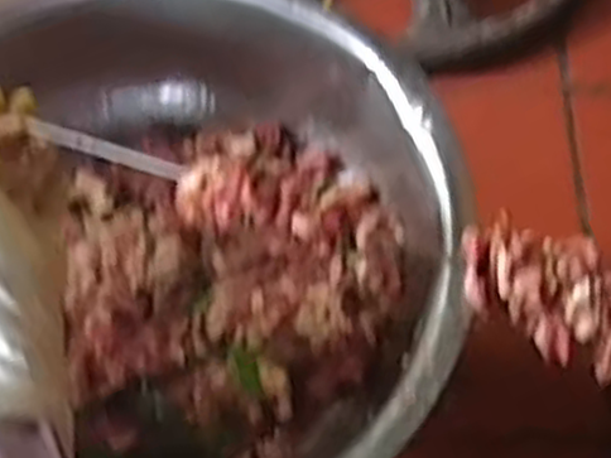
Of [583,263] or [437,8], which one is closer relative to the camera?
[583,263]

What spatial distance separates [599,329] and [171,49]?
0.346m

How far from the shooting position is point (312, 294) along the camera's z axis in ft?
2.129

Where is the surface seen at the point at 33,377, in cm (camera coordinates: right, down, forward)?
(-12.3, 6.7, 44.9)

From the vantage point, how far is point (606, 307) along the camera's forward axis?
545 millimetres

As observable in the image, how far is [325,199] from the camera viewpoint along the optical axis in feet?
1.834

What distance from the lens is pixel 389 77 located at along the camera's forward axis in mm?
643

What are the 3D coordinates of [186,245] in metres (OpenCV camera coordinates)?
(-0.082, 0.011, 0.679)

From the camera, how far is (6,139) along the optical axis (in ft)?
1.896

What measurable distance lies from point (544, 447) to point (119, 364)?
437mm

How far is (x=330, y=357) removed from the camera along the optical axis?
64.1 cm

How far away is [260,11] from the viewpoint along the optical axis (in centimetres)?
67.4

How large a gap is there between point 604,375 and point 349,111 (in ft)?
0.844

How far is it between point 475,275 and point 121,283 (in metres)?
0.248

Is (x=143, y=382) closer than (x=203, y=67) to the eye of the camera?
Yes

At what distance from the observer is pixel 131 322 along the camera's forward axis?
0.655 metres

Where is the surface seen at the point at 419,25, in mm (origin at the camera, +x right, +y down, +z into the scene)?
(131, -233, 1106)

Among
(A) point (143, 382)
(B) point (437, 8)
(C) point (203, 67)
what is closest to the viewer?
(A) point (143, 382)

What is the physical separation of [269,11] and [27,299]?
28.9cm

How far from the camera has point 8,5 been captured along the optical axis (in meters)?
0.664

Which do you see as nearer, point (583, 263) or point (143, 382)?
point (583, 263)

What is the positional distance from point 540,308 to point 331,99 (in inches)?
9.16

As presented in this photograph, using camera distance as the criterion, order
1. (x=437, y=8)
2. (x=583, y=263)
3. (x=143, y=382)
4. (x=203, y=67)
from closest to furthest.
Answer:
(x=583, y=263) < (x=143, y=382) < (x=203, y=67) < (x=437, y=8)
